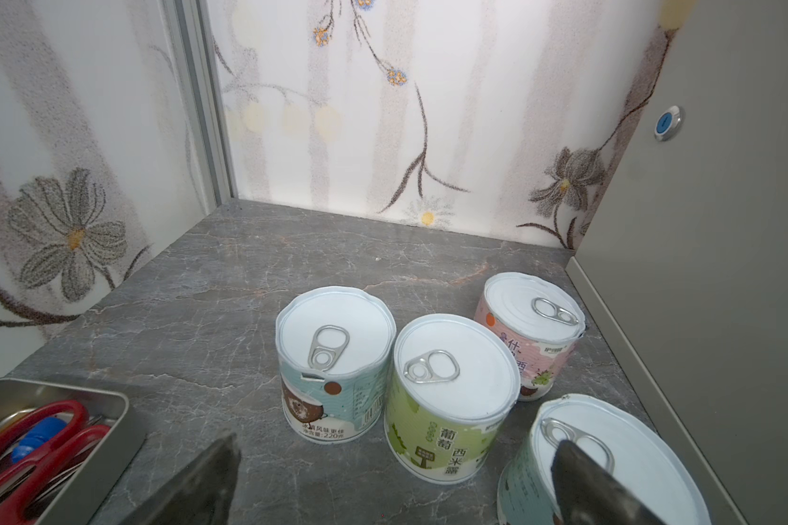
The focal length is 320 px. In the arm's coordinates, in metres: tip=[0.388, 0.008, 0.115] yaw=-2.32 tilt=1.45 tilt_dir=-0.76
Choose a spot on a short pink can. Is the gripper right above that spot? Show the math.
Short pink can: pixel (535, 317)
Going straight down, the gripper lands: below the picture
Offset right in the picture: about 0.111 m
Offset up in the picture: about 0.122 m
Picture right, in the arm's axes = (cos(yaw), sin(yaw)) = (cos(-2.32), sin(-2.32)) = (-0.681, -0.732)
Picture up, in the arm's axes = (-sin(yaw), cos(yaw)) = (0.732, -0.681)
Move = offset right * picture right + offset up * picture up = 0.111 * (-0.681, -0.732) + 0.122 * (0.732, -0.681) = (0.014, -0.164) m
Target = tip + move = (0.388, 0.008) + (0.014, -0.164) = (0.402, -0.156) m
Distance to move = sqrt(0.014^2 + (-0.164)^2) = 0.165 m
Lined up (within 0.02 m)? 0.165 >= 0.02, so no
